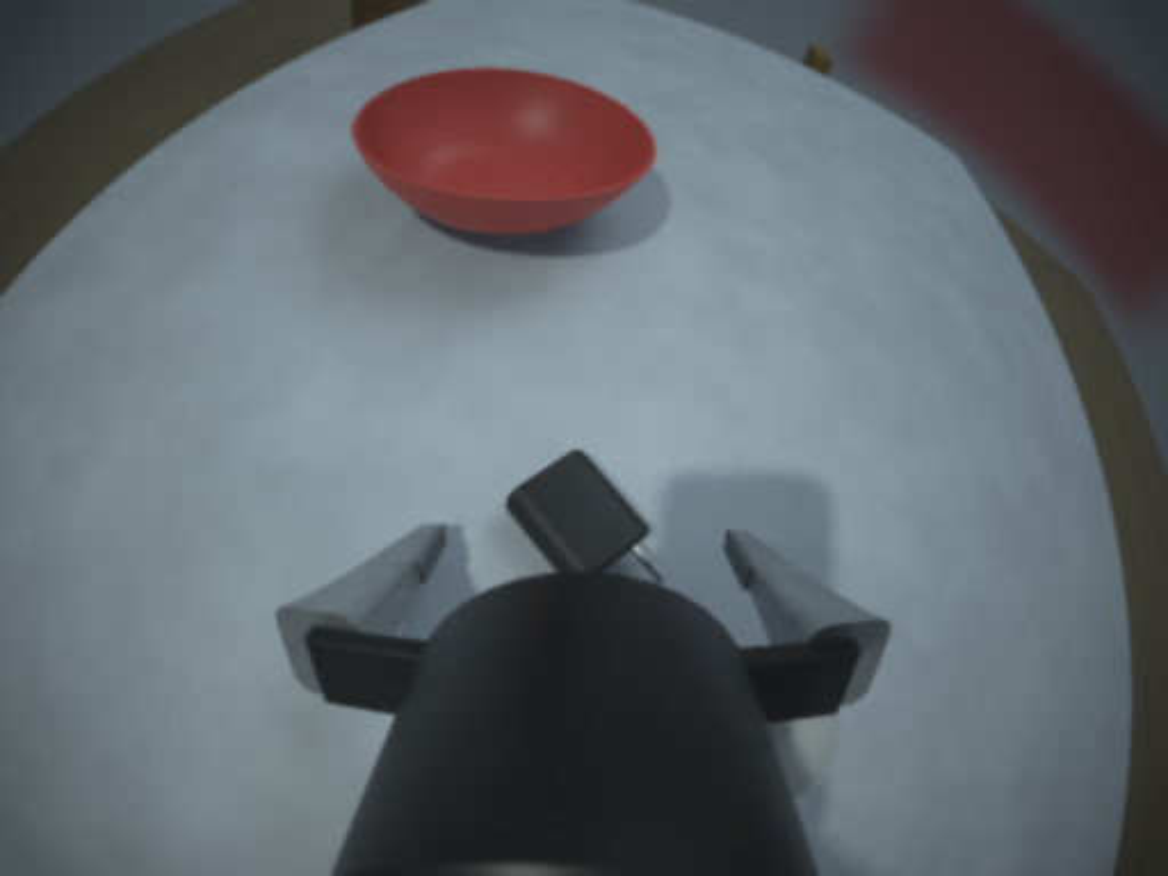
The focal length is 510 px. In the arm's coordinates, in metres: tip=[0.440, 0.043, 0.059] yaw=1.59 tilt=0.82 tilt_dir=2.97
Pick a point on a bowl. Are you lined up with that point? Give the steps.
Bowl: pixel (503, 149)
Spot straight below the gripper: (585, 538)
Offset right in the picture ≈ -0.055 m
Offset up in the picture ≈ 0.245 m
Picture right, in the arm's axes = (cos(yaw), sin(yaw)) = (cos(1.59), sin(1.59)) = (-0.019, 1.000)
Picture up, in the arm's axes = (-sin(yaw), cos(yaw)) = (-1.000, -0.019)
Move = offset right × picture right + offset up × picture up = -0.055 × (-0.019, 1.000) + 0.245 × (-1.000, -0.019) = (-0.244, -0.060) m
New position = tip + move = (0.440, 0.043) + (-0.244, -0.060) = (0.196, -0.017) m
Length of the move = √((-0.244)² + (-0.060)²) = 0.251 m
Lined up (within 0.02 m)? 0.251 ≥ 0.02, so no
